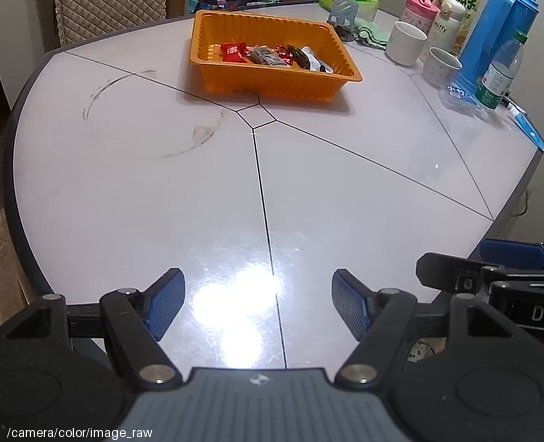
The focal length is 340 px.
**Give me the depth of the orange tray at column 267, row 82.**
About 0.513 m.

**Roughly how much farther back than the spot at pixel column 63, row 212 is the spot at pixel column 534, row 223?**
Close to 0.827 m.

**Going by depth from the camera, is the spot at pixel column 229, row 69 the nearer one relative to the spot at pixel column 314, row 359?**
Nope

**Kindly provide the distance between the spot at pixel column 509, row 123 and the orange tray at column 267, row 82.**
Roughly 0.635 m in a straight line.

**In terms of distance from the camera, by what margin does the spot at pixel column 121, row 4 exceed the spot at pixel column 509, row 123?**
It's 0.294 m farther away.

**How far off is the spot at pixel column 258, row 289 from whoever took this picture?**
Roughly 0.359 m from the viewpoint.

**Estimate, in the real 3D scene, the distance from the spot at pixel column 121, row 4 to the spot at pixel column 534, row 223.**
Roughly 1.900 m in a straight line.

